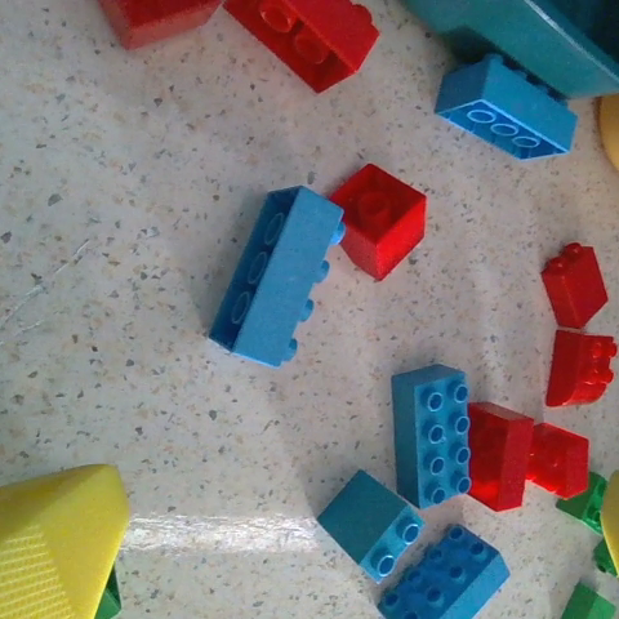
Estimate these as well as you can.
If an outpainting tool extended the scene outward past the red lego seen at (383, 209), away from the long blue lego seen at (489, 99), which border would grow, right or left? left
If this photo were flipped upside down, would the blue studded plastic brick seen at (266, 302) appear above the red lego seen at (383, 209)? yes
If this photo were mirrored left to right, would the long blue lego seen at (489, 99) end up on the right half? no
Seen from the camera, does reaching the blue studded plastic brick seen at (266, 302) from its left put the hand between the red lego seen at (383, 209) and the blue studded plastic brick seen at (266, 302)? no
